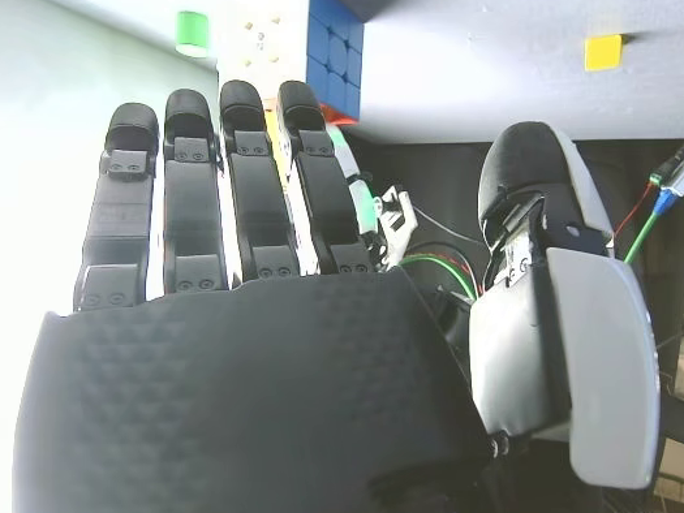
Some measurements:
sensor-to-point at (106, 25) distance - 45.6 centimetres
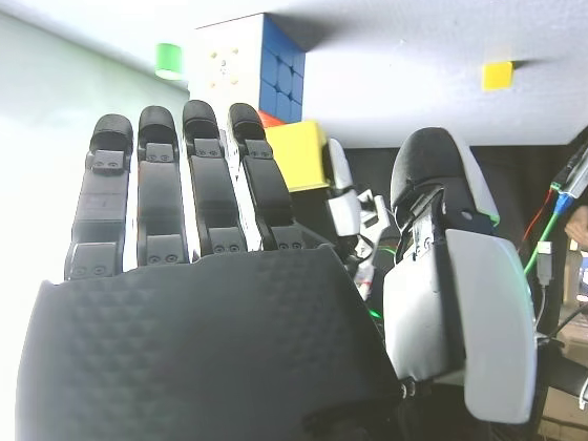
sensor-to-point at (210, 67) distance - 38.3 centimetres
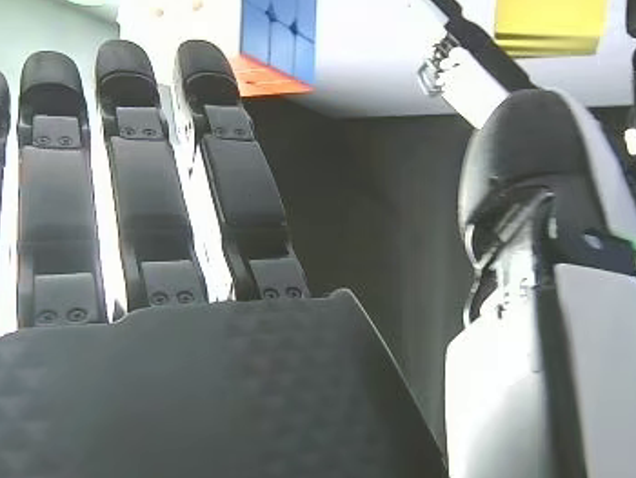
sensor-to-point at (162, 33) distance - 37.9 centimetres
